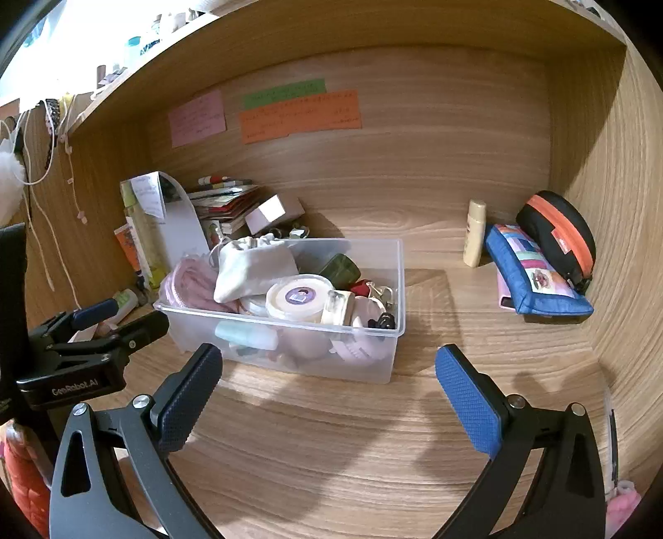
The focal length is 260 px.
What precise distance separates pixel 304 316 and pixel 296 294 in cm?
3.3

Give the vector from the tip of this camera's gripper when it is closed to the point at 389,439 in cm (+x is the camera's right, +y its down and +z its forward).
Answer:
(4.8, 9.4, 4.0)

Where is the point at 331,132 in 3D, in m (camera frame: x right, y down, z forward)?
(0.005, -0.222, 0.353)

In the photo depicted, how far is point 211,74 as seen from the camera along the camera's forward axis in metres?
0.272

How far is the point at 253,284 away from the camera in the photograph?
0.262 meters

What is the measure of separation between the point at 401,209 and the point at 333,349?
0.276 meters

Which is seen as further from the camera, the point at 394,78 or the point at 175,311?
the point at 394,78

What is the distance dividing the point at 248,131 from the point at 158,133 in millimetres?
241

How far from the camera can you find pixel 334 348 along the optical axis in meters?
0.203

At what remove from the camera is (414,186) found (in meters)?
0.366

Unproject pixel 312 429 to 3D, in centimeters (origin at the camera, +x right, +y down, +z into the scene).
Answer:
(-1.3, 12.9, 18.7)

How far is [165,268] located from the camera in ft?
1.350

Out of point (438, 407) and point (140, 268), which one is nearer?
point (438, 407)

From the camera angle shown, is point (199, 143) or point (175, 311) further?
point (199, 143)

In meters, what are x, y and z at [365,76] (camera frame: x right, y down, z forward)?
(0.055, -0.293, 0.290)

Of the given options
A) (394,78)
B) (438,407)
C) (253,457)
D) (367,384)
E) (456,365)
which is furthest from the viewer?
(394,78)

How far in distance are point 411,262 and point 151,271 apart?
45.1 centimetres

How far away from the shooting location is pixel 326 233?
0.447 m

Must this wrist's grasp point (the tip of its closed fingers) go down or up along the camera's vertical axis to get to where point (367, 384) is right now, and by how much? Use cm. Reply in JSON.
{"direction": "down", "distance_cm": 6.5}

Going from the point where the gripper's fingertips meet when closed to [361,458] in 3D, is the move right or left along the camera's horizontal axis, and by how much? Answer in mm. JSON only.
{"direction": "right", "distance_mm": 25}

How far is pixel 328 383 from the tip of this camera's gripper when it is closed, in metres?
0.118

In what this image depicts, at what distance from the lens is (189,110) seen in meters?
0.369

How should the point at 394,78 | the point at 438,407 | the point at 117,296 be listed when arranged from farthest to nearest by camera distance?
the point at 117,296, the point at 394,78, the point at 438,407

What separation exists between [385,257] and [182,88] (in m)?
0.437

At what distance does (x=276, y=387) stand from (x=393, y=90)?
1.349ft

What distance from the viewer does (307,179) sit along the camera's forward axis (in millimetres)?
405

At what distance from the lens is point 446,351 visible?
0.098 m
